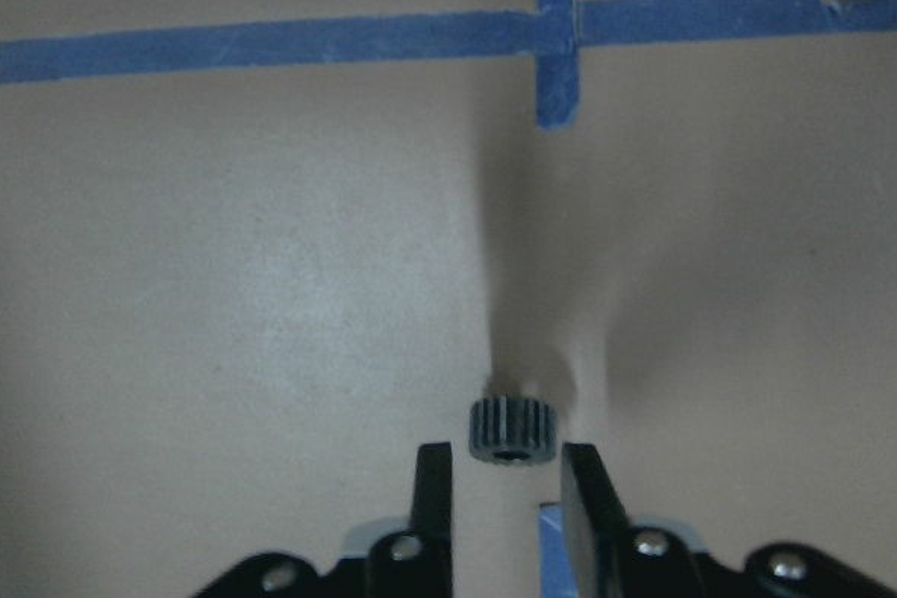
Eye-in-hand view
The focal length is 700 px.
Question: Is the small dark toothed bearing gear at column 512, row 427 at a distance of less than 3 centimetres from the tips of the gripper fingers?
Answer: yep

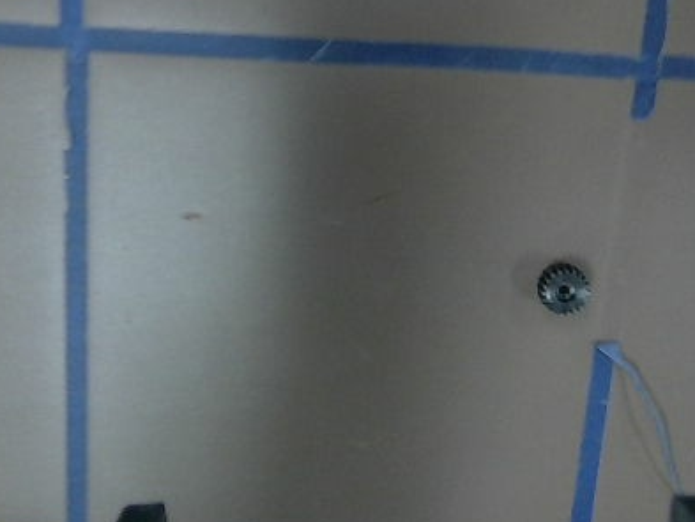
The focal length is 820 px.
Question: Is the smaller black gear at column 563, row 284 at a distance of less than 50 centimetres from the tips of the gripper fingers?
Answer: yep

